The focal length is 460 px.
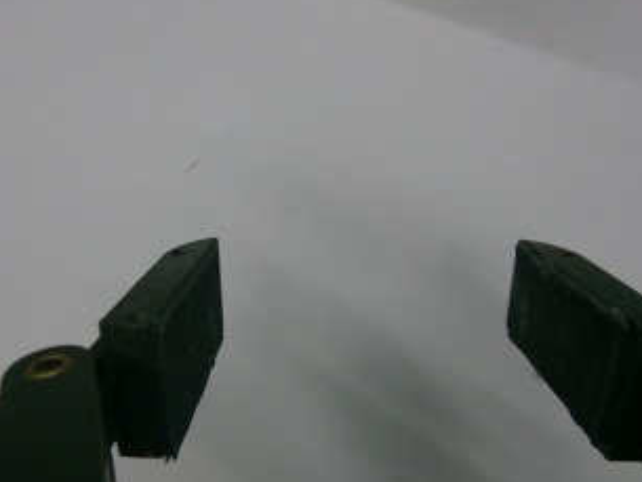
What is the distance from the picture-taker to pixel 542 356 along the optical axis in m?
0.090

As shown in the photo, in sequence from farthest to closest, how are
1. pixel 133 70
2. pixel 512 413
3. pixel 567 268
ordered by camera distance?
pixel 133 70
pixel 512 413
pixel 567 268

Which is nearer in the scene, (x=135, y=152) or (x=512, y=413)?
(x=512, y=413)

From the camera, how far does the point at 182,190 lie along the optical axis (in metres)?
0.165

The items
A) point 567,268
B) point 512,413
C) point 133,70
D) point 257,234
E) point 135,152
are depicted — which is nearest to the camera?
point 567,268

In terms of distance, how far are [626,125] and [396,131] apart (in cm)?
8.2

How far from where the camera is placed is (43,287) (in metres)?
0.151

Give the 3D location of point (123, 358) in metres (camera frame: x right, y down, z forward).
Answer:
(-0.029, 0.017, 0.068)

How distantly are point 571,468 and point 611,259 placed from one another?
0.063 m

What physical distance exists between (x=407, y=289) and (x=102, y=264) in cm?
10.1

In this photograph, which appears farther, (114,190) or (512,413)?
(114,190)

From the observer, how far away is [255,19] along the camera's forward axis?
20.4cm

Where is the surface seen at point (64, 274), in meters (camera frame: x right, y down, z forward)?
(-0.086, 0.011, 0.153)

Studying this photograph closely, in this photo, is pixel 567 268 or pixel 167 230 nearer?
pixel 567 268

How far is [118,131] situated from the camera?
0.591ft

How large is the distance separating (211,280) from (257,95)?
0.112 metres

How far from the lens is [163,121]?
18.1 centimetres

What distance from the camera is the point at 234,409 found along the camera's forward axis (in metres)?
0.129

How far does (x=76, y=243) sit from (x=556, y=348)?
149mm

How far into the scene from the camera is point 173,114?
0.597ft

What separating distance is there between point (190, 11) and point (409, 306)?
0.555 ft

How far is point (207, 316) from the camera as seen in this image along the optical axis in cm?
8.9

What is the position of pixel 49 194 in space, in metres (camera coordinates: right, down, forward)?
(-0.100, -0.017, 0.168)
